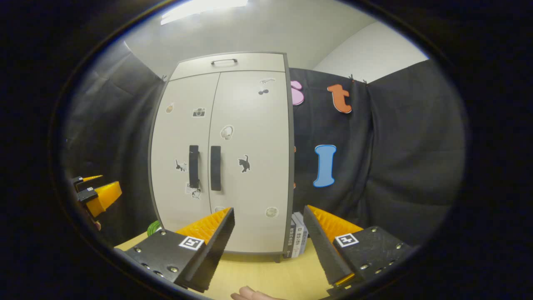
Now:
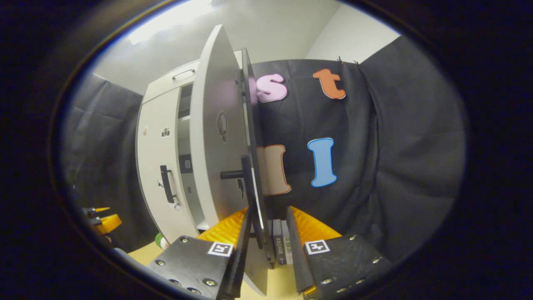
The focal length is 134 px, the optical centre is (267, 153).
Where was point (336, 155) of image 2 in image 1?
[336, 161]
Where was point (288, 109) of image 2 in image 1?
[302, 114]
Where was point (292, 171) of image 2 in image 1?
[298, 171]
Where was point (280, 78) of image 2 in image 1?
[299, 86]
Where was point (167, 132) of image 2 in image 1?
[201, 113]
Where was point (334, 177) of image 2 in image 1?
[332, 180]
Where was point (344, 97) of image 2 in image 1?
[350, 112]
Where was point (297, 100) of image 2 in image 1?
[311, 108]
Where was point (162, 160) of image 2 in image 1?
[189, 140]
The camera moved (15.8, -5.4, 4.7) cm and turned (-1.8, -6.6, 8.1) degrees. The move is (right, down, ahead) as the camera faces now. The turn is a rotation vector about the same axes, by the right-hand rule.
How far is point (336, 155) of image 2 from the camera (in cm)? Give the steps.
In image 1: (336, 161)
Lens distortion: too large to triangulate
Depth: about 72.5 cm
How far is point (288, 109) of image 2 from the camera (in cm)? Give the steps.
In image 1: (302, 114)
Lens distortion: too large to triangulate
Depth: about 74.2 cm
